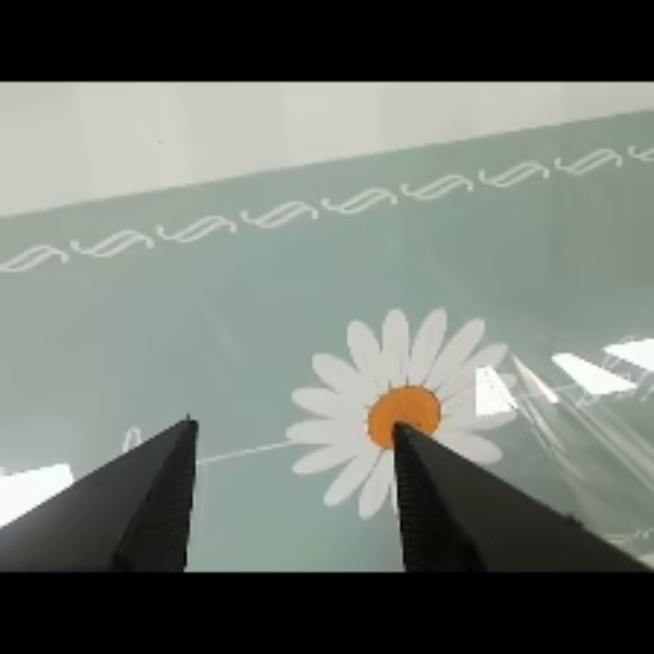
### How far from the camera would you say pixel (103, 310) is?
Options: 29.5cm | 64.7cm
29.5cm

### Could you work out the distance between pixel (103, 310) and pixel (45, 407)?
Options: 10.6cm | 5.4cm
5.4cm

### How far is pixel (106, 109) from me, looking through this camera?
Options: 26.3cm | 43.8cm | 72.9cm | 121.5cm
26.3cm

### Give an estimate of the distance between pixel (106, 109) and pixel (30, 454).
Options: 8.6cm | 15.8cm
15.8cm

